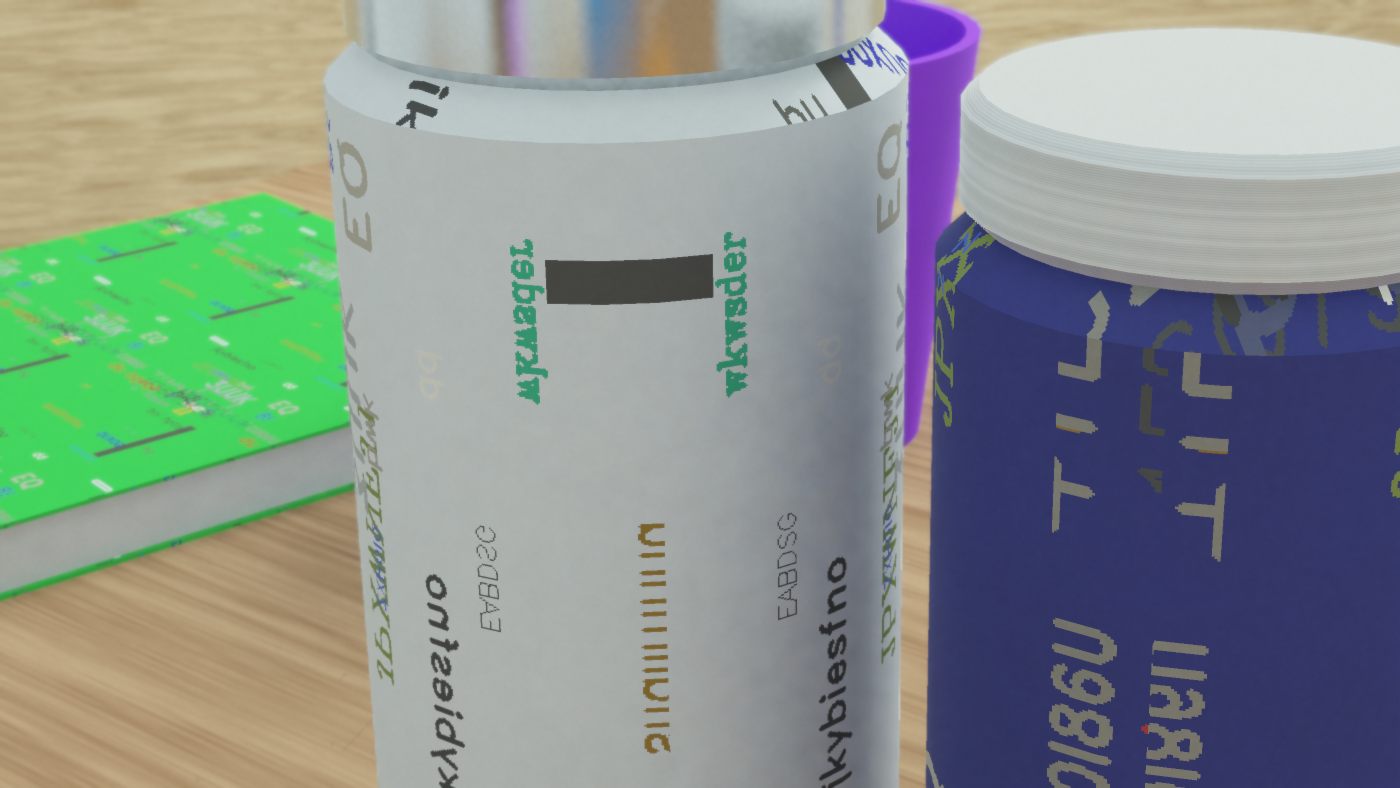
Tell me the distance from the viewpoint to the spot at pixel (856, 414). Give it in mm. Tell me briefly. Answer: It's roughly 312 mm from the lens.
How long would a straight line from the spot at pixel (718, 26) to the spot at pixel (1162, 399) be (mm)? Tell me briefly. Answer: 71 mm or so.
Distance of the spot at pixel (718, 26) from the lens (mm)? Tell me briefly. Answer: Close to 284 mm.
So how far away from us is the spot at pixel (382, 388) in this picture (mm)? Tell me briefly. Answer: The camera is 310 mm from the spot at pixel (382, 388).
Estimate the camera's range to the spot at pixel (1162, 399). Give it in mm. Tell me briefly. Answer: It's roughly 251 mm from the lens.
